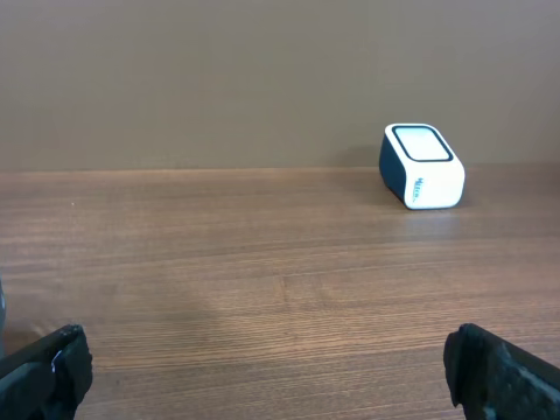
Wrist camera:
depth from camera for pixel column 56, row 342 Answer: 0.081 meters
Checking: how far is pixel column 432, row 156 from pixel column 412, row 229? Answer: 0.114 meters
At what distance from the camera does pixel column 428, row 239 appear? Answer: 0.463 meters
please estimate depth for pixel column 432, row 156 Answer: 0.525 meters
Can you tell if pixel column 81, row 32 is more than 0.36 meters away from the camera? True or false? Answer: true
